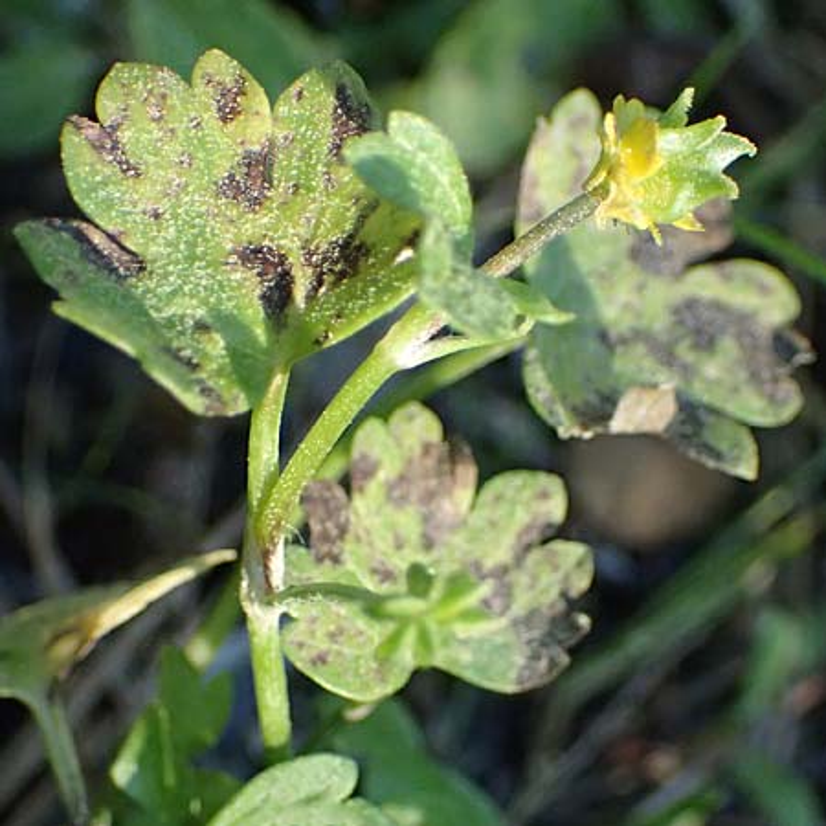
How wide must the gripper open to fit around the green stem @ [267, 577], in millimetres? 2
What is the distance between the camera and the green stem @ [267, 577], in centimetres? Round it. 10
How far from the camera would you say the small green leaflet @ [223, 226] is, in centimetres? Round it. 11
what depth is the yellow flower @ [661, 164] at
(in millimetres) 99
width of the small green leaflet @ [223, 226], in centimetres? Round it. 2
